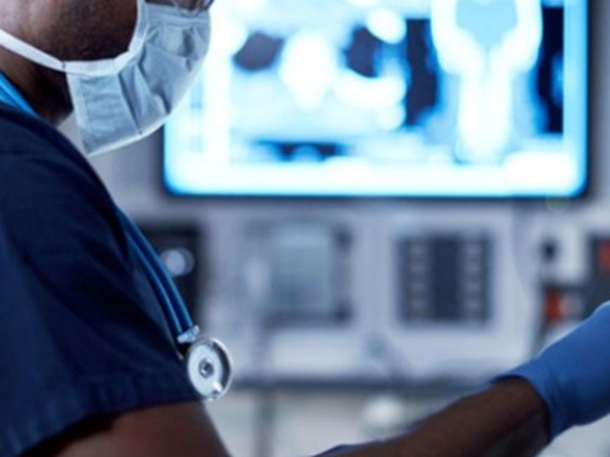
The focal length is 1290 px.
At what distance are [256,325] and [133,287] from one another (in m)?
2.34

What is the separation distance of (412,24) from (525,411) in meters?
2.18

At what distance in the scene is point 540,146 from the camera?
3.08 metres

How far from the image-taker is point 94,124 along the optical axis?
1212 mm

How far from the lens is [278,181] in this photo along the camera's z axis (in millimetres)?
3166

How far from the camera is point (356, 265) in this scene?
3.25 metres

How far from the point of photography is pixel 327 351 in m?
3.25

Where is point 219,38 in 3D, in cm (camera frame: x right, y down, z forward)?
(-21, -46, 312)

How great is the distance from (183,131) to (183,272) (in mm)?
348

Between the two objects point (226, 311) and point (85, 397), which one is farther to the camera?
point (226, 311)

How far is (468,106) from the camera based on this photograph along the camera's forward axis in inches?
121

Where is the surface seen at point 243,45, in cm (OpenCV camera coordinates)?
(-15, -44, 310)

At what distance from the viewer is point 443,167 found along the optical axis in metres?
3.10

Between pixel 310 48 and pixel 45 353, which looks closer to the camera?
pixel 45 353

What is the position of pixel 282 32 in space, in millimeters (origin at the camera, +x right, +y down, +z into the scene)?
(-54, -472, 3090)

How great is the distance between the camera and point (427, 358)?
127 inches

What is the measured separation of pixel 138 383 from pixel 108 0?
409 mm

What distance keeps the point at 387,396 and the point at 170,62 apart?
6.57ft

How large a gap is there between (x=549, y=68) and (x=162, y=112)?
1937 mm

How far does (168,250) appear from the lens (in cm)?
320
